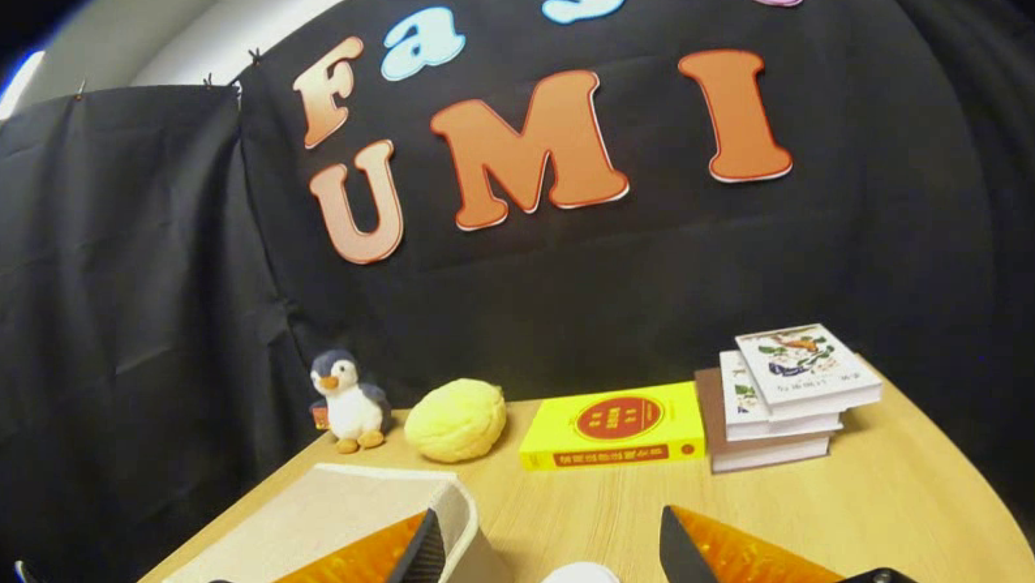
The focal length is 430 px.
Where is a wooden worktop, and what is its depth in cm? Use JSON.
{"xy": [872, 494], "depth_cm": 33.6}
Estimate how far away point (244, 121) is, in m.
0.91
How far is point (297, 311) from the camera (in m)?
1.06
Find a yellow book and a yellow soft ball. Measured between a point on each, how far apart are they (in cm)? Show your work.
Yellow book: pixel (615, 425), depth ~ 59.0 cm
Yellow soft ball: pixel (456, 420), depth ~ 62.2 cm
Difference across the image ~ 23.3 cm
Depth difference = 62.2 - 59.0 = 3.2 cm
Distance = sqrt(difference across the image**2 + depth difference**2) = sqrt(23.3**2 + 3.2**2) = 23.5 cm
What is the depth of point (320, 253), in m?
0.98
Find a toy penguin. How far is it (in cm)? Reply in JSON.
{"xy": [348, 401], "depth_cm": 74.7}
